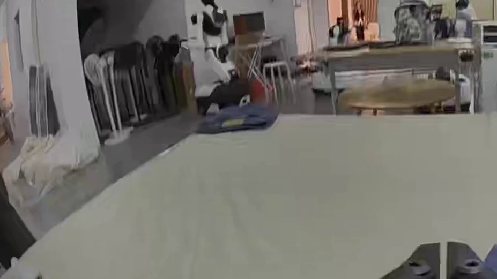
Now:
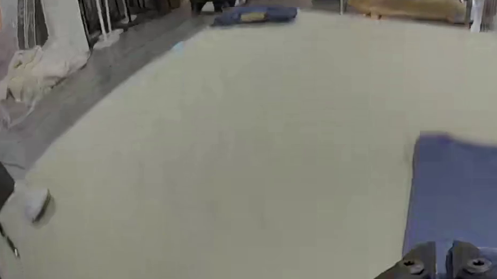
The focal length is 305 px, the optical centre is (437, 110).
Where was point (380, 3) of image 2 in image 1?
[371, 97]
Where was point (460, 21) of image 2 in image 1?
[450, 104]
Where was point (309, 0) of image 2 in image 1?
[311, 98]
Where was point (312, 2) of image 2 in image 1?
[314, 100]
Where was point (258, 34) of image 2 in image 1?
[242, 138]
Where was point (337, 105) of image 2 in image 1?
[294, 210]
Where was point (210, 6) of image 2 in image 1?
[215, 107]
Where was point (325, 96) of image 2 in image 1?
[286, 201]
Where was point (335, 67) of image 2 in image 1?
[302, 170]
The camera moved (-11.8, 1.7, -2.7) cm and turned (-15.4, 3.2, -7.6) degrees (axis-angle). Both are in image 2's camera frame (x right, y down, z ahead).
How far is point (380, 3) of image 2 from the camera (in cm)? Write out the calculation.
Same point in image 1: (371, 97)
Lens distortion: too large to triangulate
Depth ~ 175.3 cm
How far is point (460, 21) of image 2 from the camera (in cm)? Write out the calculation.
Same point in image 1: (450, 104)
Lens distortion: small
Corrected for the turn = (450, 104) rotated by (15.4, -3.2, 7.6) degrees = (439, 21)
Disparity in x = 439 - 460 = -21 px
Pixels from centre = 439 - 437 = 2 px
Depth = (focal length * move right - pixels from centre * move ahead) / disparity = (305 * (-11.8) - 2 * (-2.7)) / (-21) = (-3599 - (-5.4)) / (-21) = -3593.6 / (-21) = 171.1 cm
